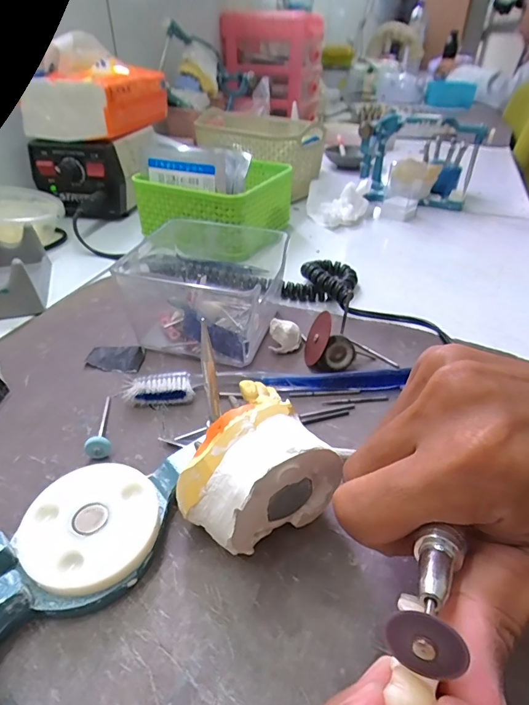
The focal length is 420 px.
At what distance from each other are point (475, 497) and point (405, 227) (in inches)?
17.28

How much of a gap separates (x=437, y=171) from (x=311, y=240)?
0.226m

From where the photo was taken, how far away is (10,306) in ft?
1.058

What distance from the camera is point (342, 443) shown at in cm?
23.0

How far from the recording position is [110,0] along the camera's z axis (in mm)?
564

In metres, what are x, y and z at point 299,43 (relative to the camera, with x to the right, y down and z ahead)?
(0.067, -0.596, 0.811)

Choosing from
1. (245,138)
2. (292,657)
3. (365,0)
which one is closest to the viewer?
(292,657)

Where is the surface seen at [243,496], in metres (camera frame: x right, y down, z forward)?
(-0.008, 0.052, 0.152)

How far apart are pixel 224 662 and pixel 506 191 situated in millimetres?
696

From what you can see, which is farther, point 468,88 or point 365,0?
point 365,0

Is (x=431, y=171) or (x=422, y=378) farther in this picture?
(x=431, y=171)

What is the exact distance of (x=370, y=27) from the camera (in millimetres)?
2058

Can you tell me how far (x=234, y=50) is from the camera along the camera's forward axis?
84.7 centimetres

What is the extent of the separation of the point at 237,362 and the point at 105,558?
5.62 inches

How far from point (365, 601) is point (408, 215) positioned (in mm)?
449

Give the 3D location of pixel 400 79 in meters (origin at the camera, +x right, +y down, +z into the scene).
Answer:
(0.455, -0.913, 1.403)

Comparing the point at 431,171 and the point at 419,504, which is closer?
the point at 419,504

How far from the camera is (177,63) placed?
0.662m

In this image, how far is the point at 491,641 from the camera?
4.07 inches

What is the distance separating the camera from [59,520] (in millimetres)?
175

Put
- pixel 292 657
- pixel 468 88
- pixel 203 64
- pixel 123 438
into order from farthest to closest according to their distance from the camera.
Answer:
pixel 468 88
pixel 203 64
pixel 123 438
pixel 292 657

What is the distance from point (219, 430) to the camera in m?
0.173

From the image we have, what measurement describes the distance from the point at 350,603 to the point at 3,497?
166mm
